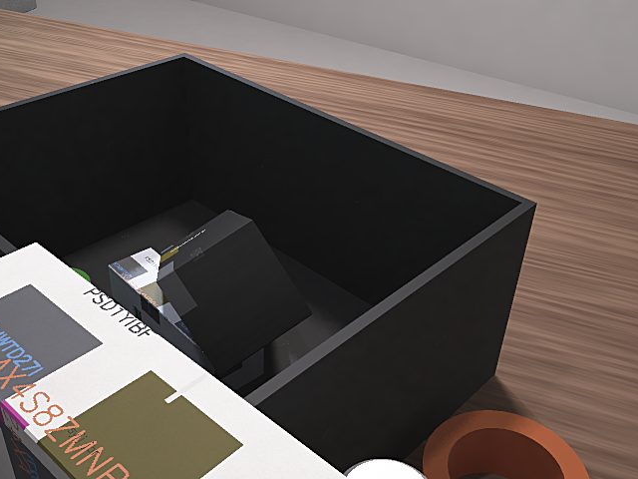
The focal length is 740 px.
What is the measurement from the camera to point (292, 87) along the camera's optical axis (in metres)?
1.118

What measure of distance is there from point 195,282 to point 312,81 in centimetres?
73.9

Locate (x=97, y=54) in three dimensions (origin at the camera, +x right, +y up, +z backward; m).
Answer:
(-0.362, 0.302, -1.196)

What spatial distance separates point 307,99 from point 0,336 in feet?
2.882

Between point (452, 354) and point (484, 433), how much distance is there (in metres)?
0.058

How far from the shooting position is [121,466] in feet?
0.662

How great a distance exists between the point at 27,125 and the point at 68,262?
14.8cm

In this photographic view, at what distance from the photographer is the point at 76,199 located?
2.337 feet

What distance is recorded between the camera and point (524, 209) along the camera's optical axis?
1.711 feet

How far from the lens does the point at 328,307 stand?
0.683 m

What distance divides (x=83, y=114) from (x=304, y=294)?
0.265 m

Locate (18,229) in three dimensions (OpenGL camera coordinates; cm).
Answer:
(-27.8, 1.0, -67.8)

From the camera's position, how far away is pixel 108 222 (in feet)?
2.473

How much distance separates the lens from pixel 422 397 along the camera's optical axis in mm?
520

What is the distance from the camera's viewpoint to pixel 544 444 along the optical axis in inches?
19.78

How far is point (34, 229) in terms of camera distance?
2.266 ft

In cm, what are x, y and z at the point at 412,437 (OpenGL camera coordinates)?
(6.8, -14.5, -53.9)
